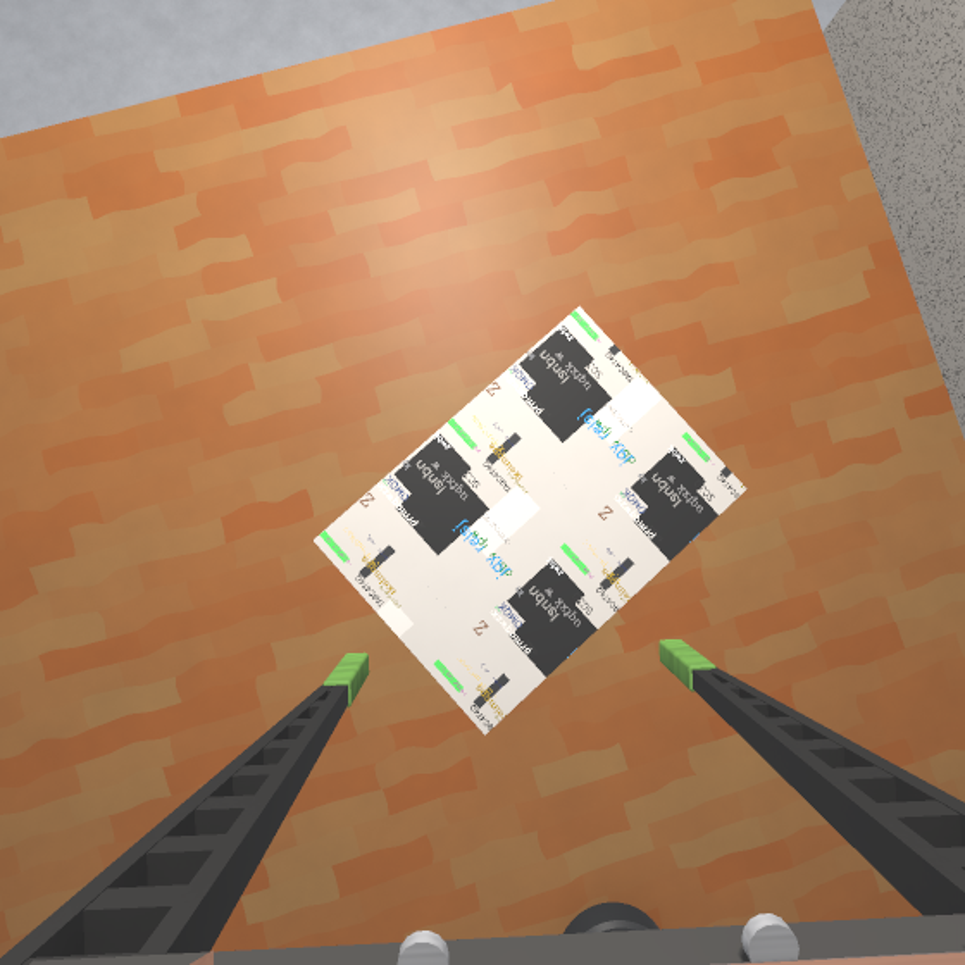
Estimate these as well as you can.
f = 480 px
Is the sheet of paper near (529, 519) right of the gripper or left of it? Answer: It's right for the sheet of paper near (529, 519).
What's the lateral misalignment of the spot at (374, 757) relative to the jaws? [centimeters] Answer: 9.3 cm to the left, roughly.
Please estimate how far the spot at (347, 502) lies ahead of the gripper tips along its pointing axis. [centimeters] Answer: 24.0 cm along the approach axis.
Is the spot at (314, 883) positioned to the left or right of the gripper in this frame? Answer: Left.
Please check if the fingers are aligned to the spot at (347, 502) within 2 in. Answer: Nope.
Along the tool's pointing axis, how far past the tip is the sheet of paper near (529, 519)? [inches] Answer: It's 9.5 in.
